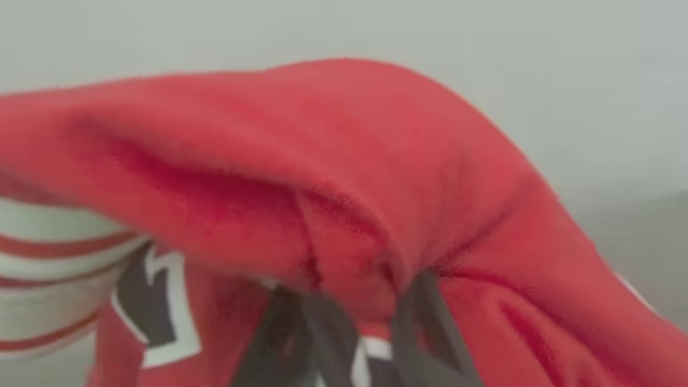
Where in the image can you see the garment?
(391, 172)

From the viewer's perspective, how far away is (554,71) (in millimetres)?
543

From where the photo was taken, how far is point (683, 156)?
0.64 metres

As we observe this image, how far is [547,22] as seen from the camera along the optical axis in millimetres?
516

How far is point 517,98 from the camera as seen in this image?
543 mm

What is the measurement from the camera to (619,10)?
0.54 m

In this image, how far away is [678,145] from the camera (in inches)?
24.92

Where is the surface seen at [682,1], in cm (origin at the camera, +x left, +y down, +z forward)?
(-30.2, -17.2, 55.1)

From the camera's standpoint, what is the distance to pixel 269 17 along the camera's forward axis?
1.465ft

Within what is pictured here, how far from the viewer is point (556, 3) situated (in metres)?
0.51
